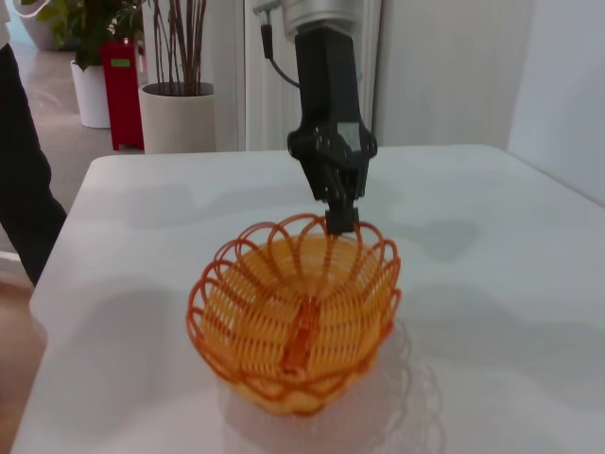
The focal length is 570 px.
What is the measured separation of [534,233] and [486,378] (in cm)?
26.3

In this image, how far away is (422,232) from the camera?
590mm

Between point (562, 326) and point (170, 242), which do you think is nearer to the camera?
point (562, 326)

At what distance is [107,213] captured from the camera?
61.3cm

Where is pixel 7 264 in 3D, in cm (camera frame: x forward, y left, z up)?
(186.3, 97.1, -11.7)

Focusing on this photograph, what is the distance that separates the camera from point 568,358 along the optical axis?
0.40m

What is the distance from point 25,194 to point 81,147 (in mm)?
1954

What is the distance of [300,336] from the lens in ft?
1.27

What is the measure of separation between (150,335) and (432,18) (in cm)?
114.0

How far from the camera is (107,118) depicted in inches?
133.67

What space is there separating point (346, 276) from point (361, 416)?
0.11m

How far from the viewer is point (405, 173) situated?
2.495 ft

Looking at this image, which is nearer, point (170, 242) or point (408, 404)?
point (408, 404)

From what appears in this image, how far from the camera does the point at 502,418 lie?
1.135 feet

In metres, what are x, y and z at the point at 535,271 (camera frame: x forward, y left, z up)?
(0.518, -0.204, -0.039)

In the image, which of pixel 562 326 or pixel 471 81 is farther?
pixel 471 81

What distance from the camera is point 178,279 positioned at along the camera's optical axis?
487mm

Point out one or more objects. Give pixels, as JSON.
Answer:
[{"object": "basket", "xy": [283, 378]}]
